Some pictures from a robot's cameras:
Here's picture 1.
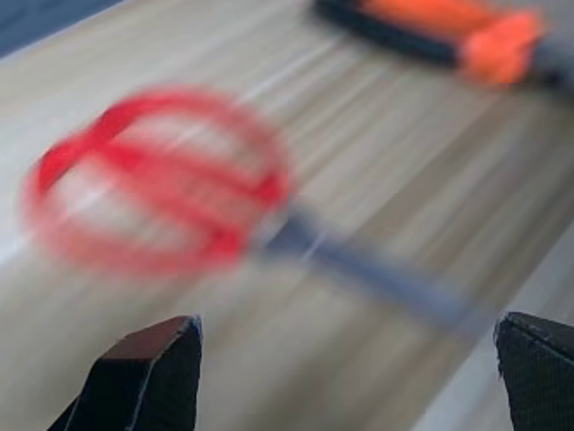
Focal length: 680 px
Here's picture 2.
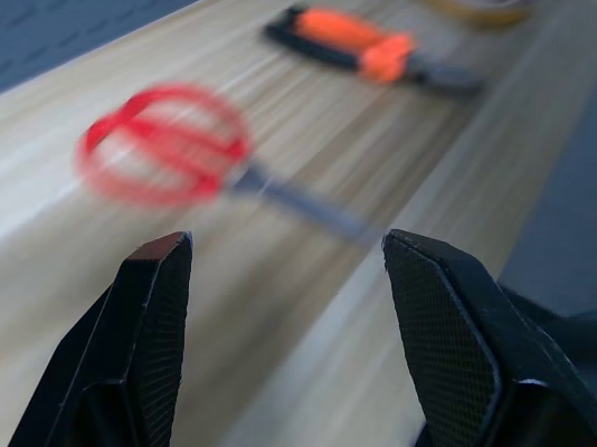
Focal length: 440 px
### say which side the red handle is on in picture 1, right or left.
left

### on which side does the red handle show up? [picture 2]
left

